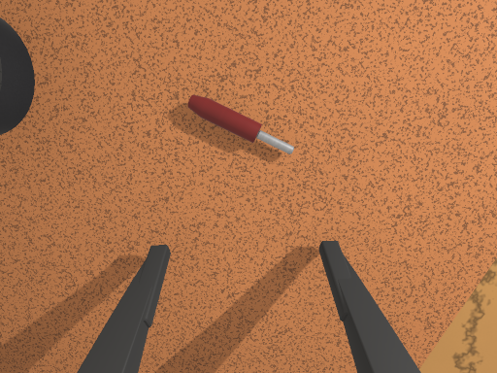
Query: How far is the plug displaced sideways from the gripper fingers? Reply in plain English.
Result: The TCP must translate sideways to align with the plug, by 0.4 centimeters left.
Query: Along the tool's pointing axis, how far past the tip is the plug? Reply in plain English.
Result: Only counting the approach direction, the plug is forward of the fingertip plane by 2.9 centimeters.
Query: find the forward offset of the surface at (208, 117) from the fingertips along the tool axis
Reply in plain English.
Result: Along where the gripper points, the separation between its tips and the surface at (208, 117) is 3.2 centimeters.
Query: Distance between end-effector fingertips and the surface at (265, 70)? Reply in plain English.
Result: The straight-line distance between the gripper tips and the surface at (265, 70) is 8.3 centimeters.
